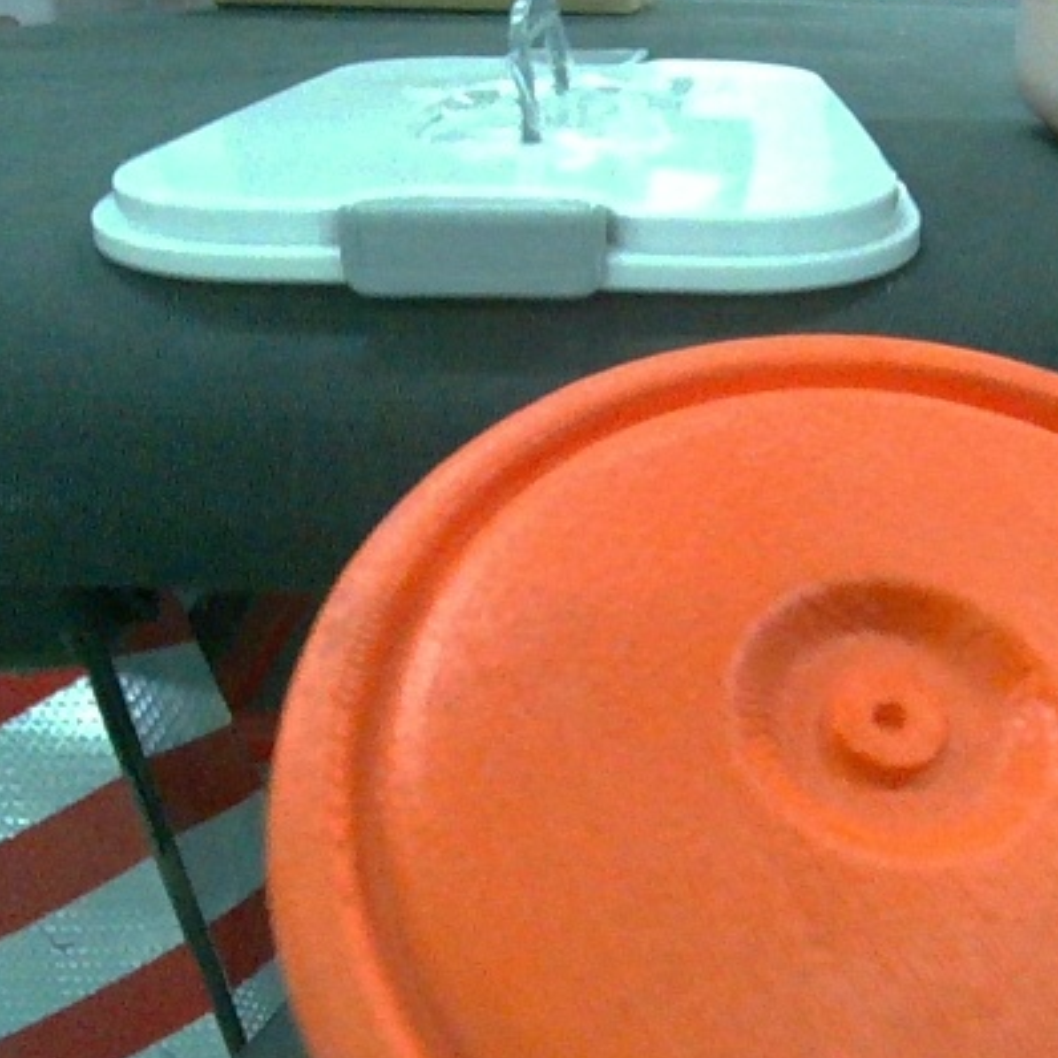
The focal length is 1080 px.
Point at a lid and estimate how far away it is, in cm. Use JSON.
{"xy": [384, 198], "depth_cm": 27.1}
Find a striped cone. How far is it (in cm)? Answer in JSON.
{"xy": [112, 1016], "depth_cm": 71.7}
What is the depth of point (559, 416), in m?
0.074
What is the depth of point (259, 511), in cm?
26.2
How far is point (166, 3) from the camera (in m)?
1.212
